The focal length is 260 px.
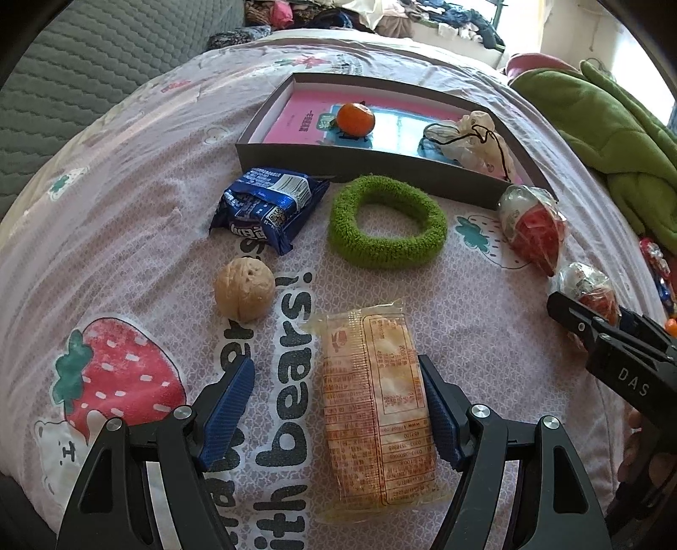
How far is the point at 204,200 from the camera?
0.17 m

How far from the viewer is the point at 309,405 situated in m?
0.11

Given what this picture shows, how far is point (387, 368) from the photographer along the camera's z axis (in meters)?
0.09

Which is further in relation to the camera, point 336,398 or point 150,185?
point 150,185

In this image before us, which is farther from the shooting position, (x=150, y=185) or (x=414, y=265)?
(x=150, y=185)

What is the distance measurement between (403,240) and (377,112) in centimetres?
23.5

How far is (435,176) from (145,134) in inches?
13.98

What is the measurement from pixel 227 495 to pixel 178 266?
0.13 meters

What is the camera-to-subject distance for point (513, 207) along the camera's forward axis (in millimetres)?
150

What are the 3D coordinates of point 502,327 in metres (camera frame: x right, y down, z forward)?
(0.099, 0.022, 0.130)

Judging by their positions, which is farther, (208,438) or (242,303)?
(242,303)

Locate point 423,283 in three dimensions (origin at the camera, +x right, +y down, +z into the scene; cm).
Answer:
(5.0, -0.4, 14.3)

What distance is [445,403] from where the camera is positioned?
0.08 m

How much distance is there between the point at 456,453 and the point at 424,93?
0.42 meters

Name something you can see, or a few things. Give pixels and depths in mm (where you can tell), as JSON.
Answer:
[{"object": "walnut", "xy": [244, 290], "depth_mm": 119}, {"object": "green plush blanket", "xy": [600, 126]}, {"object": "green hair band", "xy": [387, 222]}, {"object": "white drawstring pouch", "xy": [473, 140], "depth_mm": 195}, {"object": "blue packet", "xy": [266, 207], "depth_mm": 145}, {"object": "yellow snack packet", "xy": [376, 406], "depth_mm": 86}]

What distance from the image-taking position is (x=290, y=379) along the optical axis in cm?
11.6

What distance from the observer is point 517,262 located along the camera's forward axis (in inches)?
6.26

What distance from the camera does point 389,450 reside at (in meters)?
0.08
